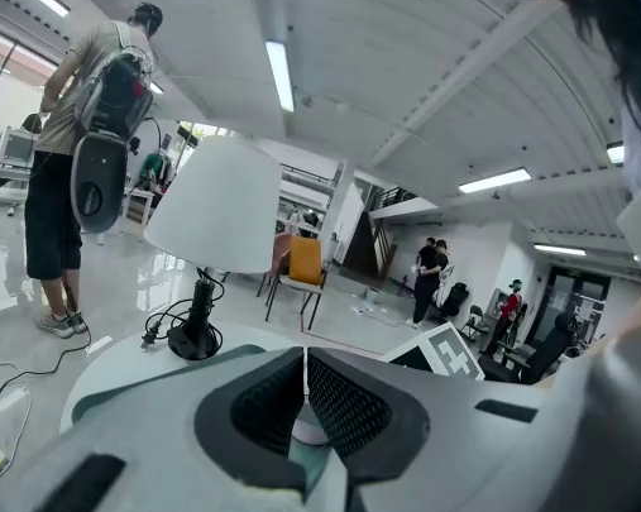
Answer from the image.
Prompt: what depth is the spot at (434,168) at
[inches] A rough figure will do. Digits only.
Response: 122

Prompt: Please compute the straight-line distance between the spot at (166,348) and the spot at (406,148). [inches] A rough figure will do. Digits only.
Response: 146

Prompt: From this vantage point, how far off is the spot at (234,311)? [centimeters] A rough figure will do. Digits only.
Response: 165

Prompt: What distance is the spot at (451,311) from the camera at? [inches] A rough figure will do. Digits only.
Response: 157

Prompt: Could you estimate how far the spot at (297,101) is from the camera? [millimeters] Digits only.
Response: 2473

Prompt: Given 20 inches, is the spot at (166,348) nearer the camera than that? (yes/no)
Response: Yes.

